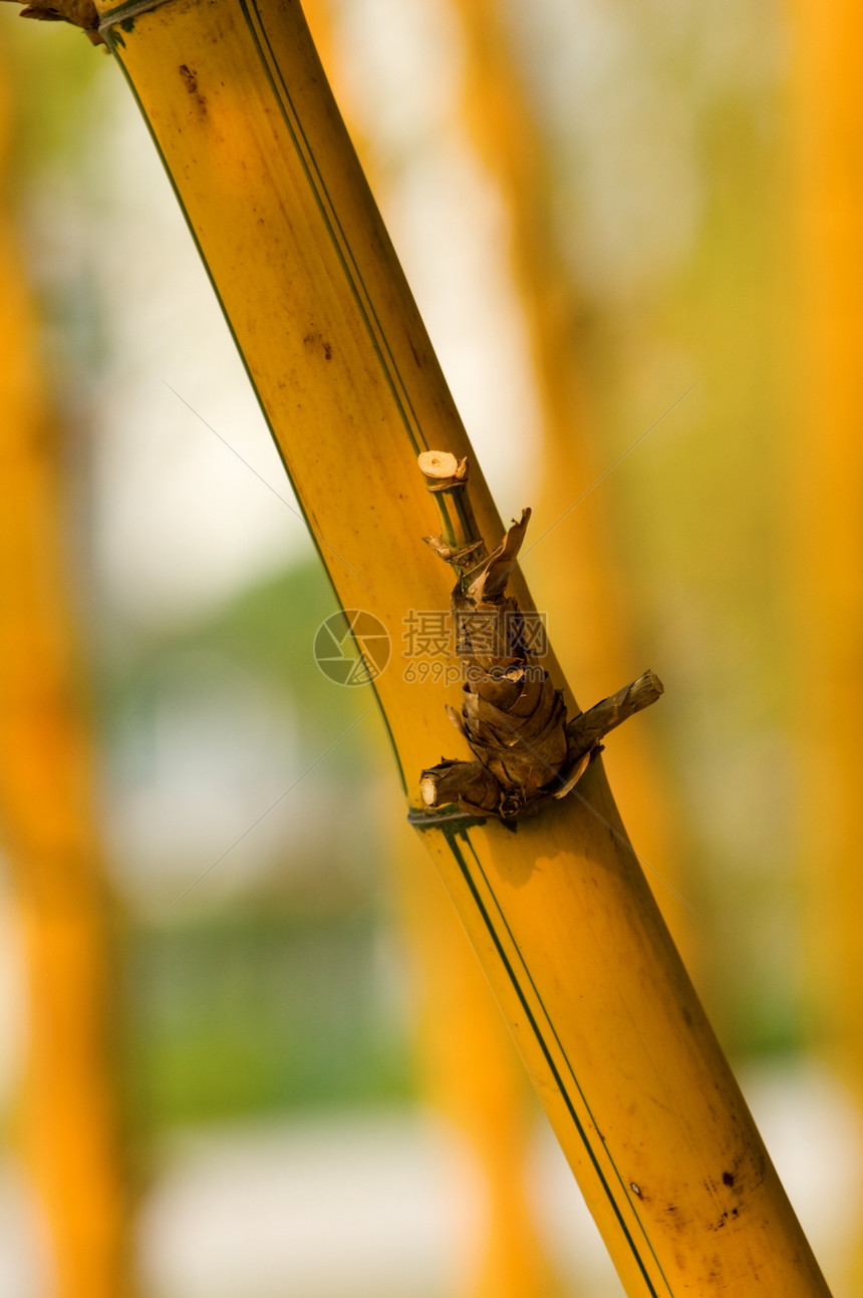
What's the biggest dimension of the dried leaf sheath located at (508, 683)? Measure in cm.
10.5 cm.
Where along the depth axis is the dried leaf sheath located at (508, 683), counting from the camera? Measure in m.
0.393 m.
